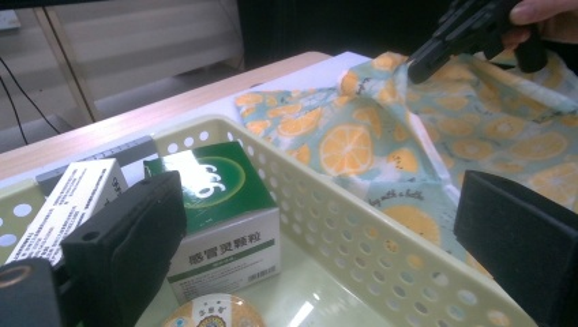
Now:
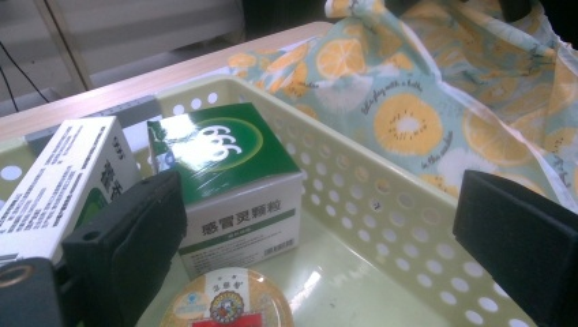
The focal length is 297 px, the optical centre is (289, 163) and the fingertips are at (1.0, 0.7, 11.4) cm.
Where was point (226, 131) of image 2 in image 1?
[213, 169]
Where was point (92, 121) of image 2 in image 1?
[94, 164]
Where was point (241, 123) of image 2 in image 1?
[227, 161]
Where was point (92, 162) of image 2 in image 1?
[93, 203]
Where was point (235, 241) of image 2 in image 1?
[220, 269]
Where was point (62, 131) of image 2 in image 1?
[68, 174]
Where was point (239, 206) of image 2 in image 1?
[222, 238]
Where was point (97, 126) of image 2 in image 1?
[99, 168]
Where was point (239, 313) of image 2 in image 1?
out of view
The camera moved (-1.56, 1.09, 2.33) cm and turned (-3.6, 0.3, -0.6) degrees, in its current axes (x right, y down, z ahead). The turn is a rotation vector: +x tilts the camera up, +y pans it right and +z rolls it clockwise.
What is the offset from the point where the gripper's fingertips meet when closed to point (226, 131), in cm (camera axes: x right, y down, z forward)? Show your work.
In image 1: (213, 169)
Lens distortion: small
With the camera's turn undone = (213, 169) rotated by (3.6, -0.3, 0.6) degrees = (211, 150)
Parallax in y = 150 - 131 = 19 px
Pixels from centre = 150 - 163 = -13 px
Depth = (focal length * move down - pixels from centre * move ahead) / parallax = (297 * 1.09 - (-13) * 2.33) / 19 = (323.73 - (-30.29)) / 19 = 354.02 / 19 = 18.6 cm
Right of the camera = (x - centre x) * depth / focal length = (226 - 289) * 18.6 / 297 = -3.9 cm
Down from the camera = (y - centre y) * depth / focal length = (131 - 163) * 18.6 / 297 = -2.0 cm
From the fingertips = (right, down, depth) - fingertips = (-3.9, -2.0, 18.6) - (1.0, 0.7, 11.4) = (-4.9, -2.7, 7.2) cm
Between the fingers? no
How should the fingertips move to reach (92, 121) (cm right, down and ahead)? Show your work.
In image 1: (94, 164)
Lens distortion: small
With the camera's turn undone = (94, 164) rotated by (3.6, -0.3, 0.6) degrees = (91, 143)
Parallax in y = 143 - 121 = 22 px
Pixels from centre = 143 - 163 = -20 px
Depth = (focal length * move down - pixels from centre * move ahead) / parallax = (297 * 1.09 - (-20) * 2.33) / 22 = (323.73 - (-46.6)) / 22 = 370.33 / 22 = 16.8 cm
Right of the camera = (x - centre x) * depth / focal length = (92 - 289) * 16.8 / 297 = -11.1 cm
Down from the camera = (y - centre y) * depth / focal length = (121 - 163) * 16.8 / 297 = -2.4 cm
From the fingertips = (right, down, depth) - fingertips = (-11.1, -2.4, 16.8) - (1.0, 0.7, 11.4) = (-12.1, -3.1, 5.4) cm
Between the fingers? no
